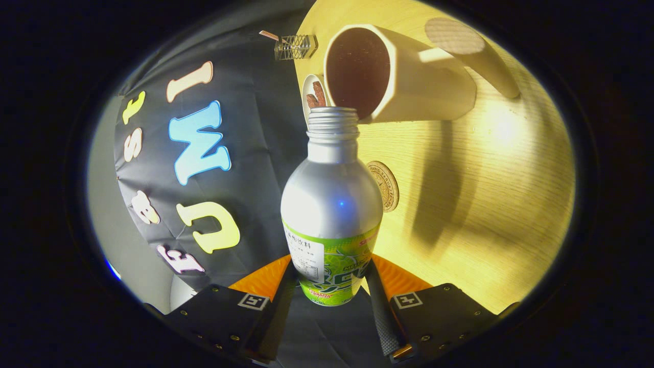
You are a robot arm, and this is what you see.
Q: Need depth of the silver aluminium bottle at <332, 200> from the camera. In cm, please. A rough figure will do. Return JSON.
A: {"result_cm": 8}
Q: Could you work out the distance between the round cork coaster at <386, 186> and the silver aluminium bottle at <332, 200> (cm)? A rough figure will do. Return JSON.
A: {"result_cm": 21}
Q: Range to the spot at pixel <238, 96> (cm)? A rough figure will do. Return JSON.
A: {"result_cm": 49}
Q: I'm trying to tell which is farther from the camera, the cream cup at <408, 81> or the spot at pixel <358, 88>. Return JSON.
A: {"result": "spot at pixel <358, 88>"}
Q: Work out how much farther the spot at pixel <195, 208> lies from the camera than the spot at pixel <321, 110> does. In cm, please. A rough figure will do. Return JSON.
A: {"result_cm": 49}
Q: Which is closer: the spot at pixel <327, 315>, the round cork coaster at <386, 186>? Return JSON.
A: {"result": "round cork coaster at <386, 186>"}
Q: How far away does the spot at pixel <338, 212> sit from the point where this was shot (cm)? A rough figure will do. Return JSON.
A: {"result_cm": 8}
